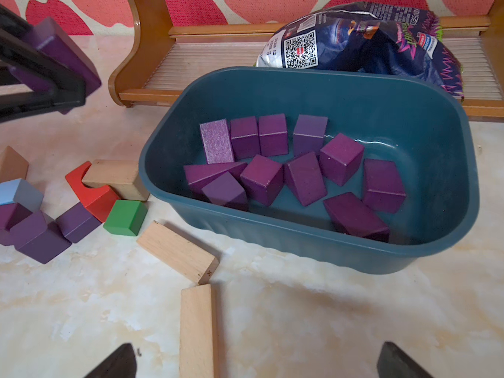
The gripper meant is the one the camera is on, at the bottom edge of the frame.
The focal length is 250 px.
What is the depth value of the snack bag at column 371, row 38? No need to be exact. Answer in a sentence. In this image, the depth of the snack bag at column 371, row 38 is roughly 237 mm.
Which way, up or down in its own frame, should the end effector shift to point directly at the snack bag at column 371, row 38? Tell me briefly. It's up in the gripper's frame.
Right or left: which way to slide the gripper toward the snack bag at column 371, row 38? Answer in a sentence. The snack bag at column 371, row 38 lies to the gripper's right.
